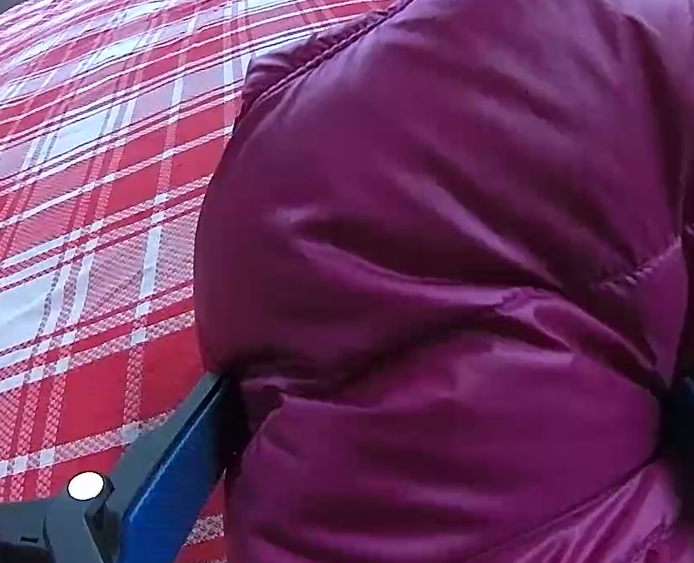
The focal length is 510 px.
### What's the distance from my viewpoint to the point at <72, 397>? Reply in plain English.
From the viewpoint of this photo, the point at <72, 397> is 16.9 centimetres away.

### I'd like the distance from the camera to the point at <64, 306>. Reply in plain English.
From the viewpoint of this photo, the point at <64, 306> is 20.3 centimetres away.

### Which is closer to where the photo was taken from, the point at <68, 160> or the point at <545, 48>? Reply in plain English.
In this photo, of the point at <68, 160> and the point at <545, 48>, the one closer to the camera is the point at <545, 48>.

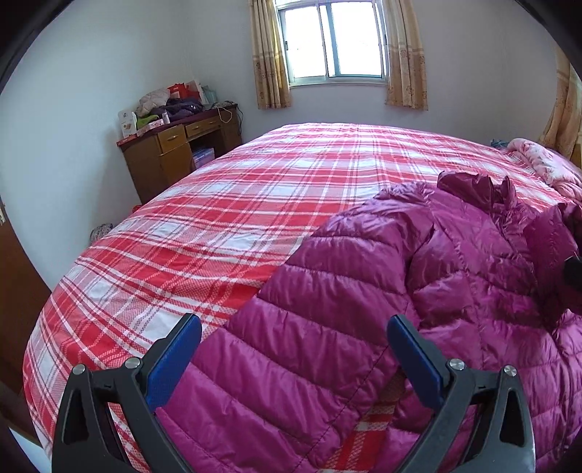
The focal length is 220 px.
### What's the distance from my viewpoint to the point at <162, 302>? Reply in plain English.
From the viewpoint of this photo, the point at <162, 302> is 22.6 centimetres away.

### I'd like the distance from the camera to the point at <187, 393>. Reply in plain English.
From the viewpoint of this photo, the point at <187, 393> is 13.0 centimetres away.

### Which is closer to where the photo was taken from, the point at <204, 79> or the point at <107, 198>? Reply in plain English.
In this photo, of the point at <204, 79> and the point at <107, 198>, the one closer to the camera is the point at <107, 198>.

